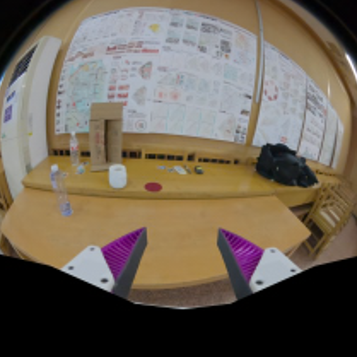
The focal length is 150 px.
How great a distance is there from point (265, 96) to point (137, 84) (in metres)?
1.107

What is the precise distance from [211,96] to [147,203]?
0.892 meters

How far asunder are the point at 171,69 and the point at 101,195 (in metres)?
0.946

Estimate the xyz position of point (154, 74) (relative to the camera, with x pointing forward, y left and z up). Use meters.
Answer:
(0.856, 0.175, 0.731)

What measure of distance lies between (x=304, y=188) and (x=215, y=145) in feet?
3.260

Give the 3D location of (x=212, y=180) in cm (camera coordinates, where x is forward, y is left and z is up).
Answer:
(92.9, -21.5, -1.1)

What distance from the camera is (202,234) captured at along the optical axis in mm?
578

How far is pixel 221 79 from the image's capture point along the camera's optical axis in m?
0.936

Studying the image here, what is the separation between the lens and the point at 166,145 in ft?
3.738

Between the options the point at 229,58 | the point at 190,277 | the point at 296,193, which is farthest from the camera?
the point at 296,193

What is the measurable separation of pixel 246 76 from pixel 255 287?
1.382m

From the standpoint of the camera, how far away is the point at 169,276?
396mm

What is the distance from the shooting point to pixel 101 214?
0.585 m

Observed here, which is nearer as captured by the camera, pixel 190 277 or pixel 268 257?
pixel 268 257

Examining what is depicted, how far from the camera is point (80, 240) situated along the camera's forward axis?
43.5 centimetres

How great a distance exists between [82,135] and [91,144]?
27.3cm

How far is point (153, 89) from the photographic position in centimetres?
90.9

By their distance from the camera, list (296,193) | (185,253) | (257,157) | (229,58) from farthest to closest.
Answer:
(257,157) > (296,193) > (229,58) > (185,253)

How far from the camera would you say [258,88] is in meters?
0.996

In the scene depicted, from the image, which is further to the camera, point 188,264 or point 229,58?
point 229,58

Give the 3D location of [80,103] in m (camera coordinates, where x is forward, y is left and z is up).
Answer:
(0.838, 0.746, 0.559)

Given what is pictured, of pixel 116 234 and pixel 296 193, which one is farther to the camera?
pixel 296 193

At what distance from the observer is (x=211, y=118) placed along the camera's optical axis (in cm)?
108.3
